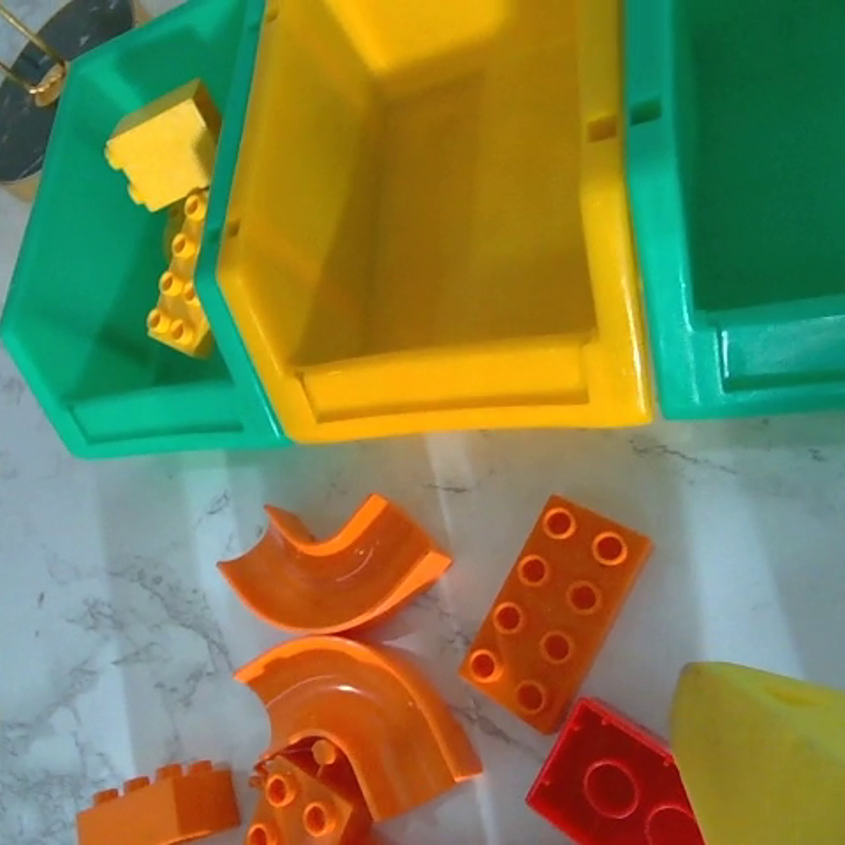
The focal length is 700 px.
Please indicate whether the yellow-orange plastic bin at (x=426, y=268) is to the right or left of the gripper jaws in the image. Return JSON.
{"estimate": "right"}
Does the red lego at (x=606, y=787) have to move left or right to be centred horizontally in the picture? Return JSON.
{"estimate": "left"}
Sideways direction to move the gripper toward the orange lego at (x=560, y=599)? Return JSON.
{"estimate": "right"}
